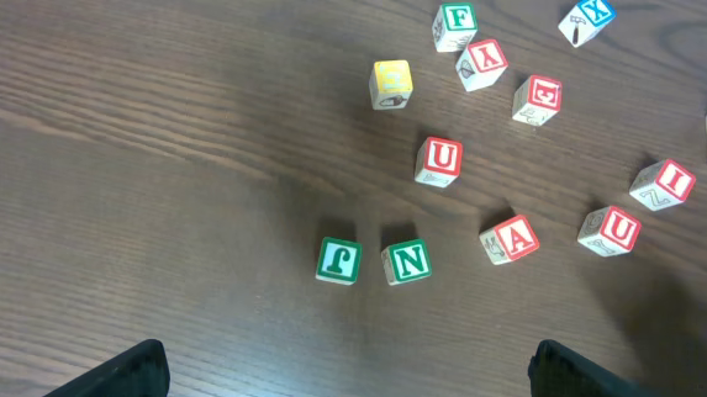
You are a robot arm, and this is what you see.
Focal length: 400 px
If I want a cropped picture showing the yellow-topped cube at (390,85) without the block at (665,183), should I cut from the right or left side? right
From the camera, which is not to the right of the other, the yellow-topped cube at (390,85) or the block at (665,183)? the yellow-topped cube
